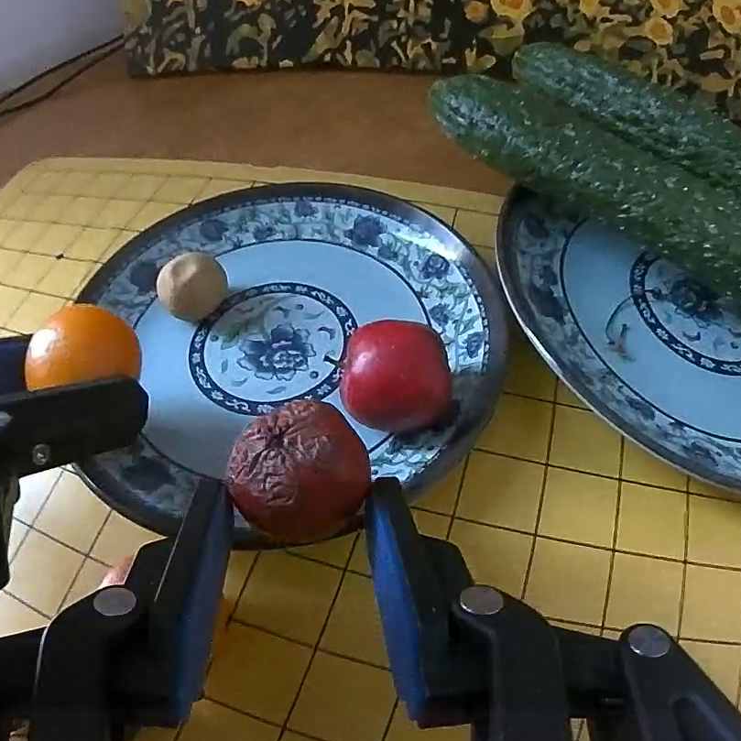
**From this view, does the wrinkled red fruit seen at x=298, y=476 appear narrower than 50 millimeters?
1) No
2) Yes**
2)

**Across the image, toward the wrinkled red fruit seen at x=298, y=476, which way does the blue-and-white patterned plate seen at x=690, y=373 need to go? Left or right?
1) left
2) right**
1)

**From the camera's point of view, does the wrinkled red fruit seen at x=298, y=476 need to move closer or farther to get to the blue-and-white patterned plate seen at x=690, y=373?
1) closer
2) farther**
2)

